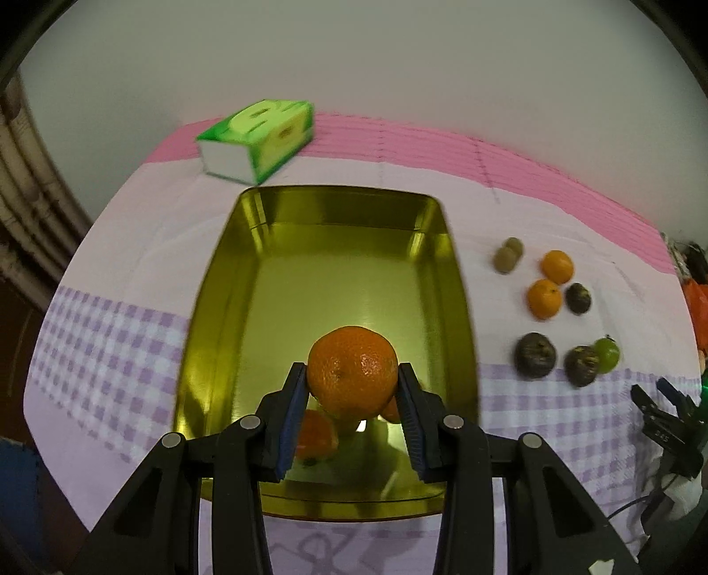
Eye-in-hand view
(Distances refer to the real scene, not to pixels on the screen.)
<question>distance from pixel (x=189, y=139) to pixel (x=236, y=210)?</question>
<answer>approx 319 mm</answer>
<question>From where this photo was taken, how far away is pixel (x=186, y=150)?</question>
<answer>333 mm.</answer>
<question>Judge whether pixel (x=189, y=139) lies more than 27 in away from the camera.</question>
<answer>nope</answer>
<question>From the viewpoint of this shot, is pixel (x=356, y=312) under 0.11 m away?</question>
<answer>nope</answer>
